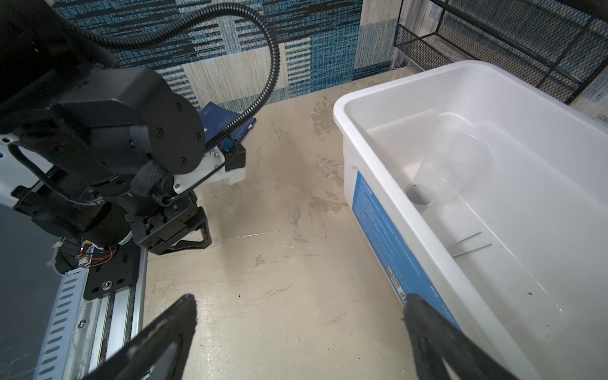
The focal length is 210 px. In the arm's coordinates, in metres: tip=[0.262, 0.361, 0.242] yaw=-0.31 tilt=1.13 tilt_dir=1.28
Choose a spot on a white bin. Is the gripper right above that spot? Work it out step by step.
White bin: at (520, 292)
Going straight down, the gripper lands at: (307, 345)
Offset right in the picture ≈ 0.288 m
Offset up in the picture ≈ 0.051 m
Picture right, in the arm's axes = (cos(yaw), sin(yaw)) = (cos(-0.31), sin(-0.31)) = (0.952, -0.305)
Picture up, in the arm's axes = (-sin(yaw), cos(yaw)) = (0.305, 0.952)
Move = offset right × picture right + offset up × picture up = 0.288 × (0.952, -0.305) + 0.051 × (0.305, 0.952) = (0.290, -0.039) m
Goal = tip + move = (0.262, 0.361) + (0.290, -0.039) = (0.552, 0.322) m
Length of the move = √(0.290² + (-0.039)²) = 0.293 m
Lined up (within 0.02 m)? 0.293 ≥ 0.02, so no
